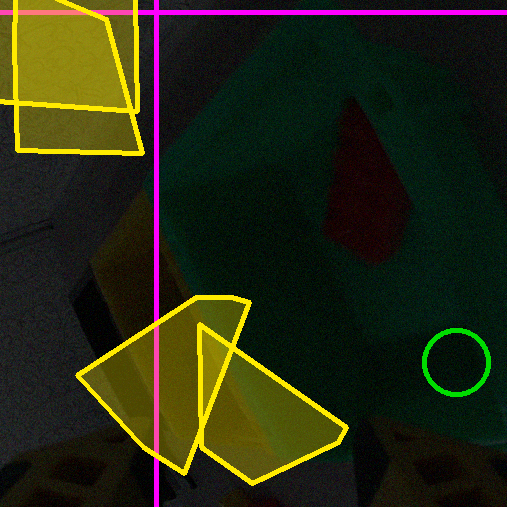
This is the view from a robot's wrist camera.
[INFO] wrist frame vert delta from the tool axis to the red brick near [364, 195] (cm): up by 2.8
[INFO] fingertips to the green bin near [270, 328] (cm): 8.8
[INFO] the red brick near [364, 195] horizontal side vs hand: right
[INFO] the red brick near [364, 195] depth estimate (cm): 15.8
